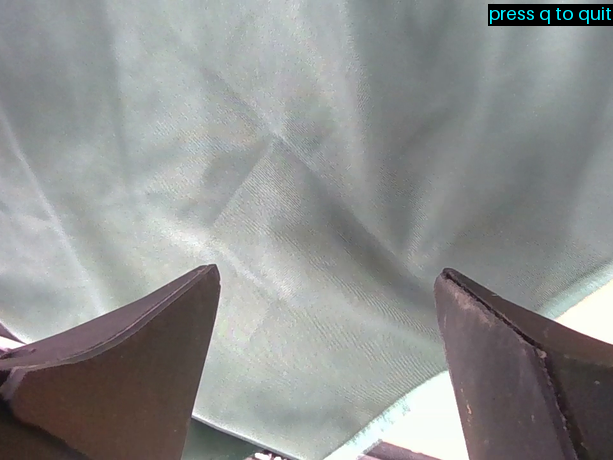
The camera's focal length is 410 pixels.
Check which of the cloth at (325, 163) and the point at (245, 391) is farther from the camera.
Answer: The point at (245, 391)
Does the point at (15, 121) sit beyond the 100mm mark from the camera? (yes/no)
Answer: Yes
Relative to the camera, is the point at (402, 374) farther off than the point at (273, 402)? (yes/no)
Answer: No
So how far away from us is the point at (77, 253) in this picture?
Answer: 242mm
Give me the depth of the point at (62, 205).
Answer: 232mm
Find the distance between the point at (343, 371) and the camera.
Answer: 203mm
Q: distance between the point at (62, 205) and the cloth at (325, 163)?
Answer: 158mm
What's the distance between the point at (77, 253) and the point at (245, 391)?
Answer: 125mm
